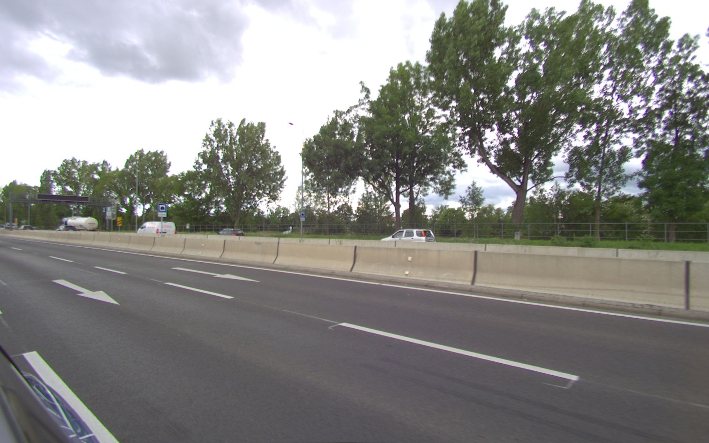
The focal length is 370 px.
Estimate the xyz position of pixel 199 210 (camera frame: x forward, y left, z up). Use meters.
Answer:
(76.50, 31.10, 1.87)

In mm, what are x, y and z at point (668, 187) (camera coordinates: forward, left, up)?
(24464, -21235, 2112)

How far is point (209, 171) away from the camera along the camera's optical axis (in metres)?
56.3

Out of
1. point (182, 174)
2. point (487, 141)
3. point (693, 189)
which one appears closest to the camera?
point (693, 189)

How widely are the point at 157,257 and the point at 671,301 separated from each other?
16787 mm

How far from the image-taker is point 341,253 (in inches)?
425

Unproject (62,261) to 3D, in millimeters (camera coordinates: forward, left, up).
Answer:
(15035, 11685, -1646)

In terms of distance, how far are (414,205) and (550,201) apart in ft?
39.5

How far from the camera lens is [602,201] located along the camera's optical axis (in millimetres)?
26409

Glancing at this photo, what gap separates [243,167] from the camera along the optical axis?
55448mm

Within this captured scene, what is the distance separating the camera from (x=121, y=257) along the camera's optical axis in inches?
643

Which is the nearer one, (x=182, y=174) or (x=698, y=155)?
(x=698, y=155)

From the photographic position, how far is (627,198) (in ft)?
97.0

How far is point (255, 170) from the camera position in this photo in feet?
178

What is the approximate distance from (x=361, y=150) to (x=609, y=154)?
18234 mm

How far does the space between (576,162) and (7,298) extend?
34.6 meters

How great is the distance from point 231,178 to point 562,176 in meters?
43.5

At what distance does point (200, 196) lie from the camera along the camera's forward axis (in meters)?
63.8

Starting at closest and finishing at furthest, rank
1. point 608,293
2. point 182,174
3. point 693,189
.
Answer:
point 608,293, point 693,189, point 182,174

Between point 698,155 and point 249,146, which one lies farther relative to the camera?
point 249,146

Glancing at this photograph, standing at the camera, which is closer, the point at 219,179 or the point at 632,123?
the point at 632,123

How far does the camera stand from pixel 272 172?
6102 cm

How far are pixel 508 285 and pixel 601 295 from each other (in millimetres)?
1573
